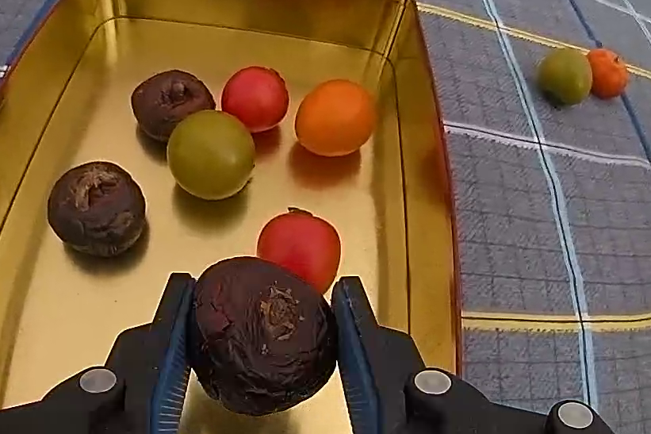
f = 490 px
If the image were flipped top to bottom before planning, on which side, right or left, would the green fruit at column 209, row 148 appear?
left
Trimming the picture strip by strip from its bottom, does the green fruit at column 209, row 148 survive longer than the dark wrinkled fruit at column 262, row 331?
yes
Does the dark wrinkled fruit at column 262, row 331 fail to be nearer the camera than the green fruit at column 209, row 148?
no
